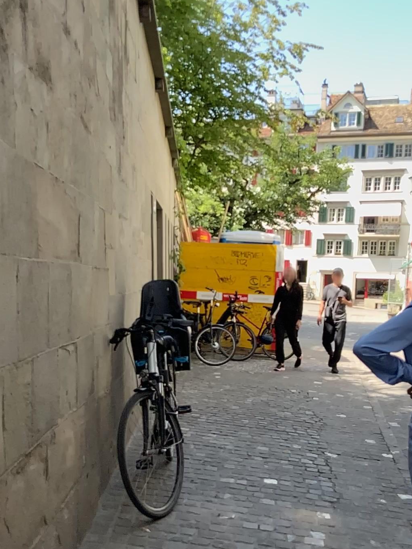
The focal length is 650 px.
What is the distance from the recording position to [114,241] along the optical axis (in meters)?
4.45

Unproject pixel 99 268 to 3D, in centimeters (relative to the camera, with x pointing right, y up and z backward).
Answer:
(-62, 3, -375)

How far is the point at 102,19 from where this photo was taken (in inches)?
156

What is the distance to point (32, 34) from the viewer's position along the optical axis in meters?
2.39

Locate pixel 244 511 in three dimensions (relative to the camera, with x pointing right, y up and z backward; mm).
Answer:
(226, -1370, -3672)

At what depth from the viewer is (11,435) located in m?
2.06

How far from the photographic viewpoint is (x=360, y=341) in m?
2.15

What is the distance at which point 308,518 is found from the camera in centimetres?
366

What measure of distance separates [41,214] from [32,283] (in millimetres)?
296

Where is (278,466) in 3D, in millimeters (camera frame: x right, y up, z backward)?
(532, -1405, -4683)

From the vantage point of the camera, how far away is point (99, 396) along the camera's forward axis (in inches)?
154

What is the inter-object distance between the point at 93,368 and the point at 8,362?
1.58 metres

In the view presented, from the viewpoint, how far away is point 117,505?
3571 mm

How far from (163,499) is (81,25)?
103 inches

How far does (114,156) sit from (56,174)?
6.09 ft

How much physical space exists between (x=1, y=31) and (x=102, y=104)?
6.38ft

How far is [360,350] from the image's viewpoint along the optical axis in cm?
210
